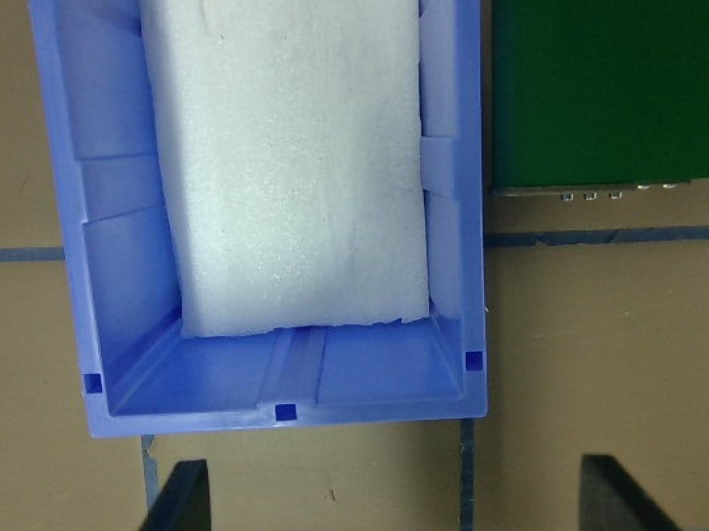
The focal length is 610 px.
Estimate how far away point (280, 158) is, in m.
0.393
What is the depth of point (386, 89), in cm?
38.4
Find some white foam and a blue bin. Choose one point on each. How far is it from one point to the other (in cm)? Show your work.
White foam: pixel (281, 39), depth ≈ 37.9 cm
Blue bin: pixel (151, 382), depth ≈ 35.4 cm
Offset in the image plane ≈ 22.1 cm
Depth offset = 37.9 − 35.4 = 2.5 cm
Straight-line distance = √(offset in the image plane² + depth offset²) = √(22.1² + 2.5²) = 22.2 cm
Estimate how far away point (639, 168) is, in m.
0.354
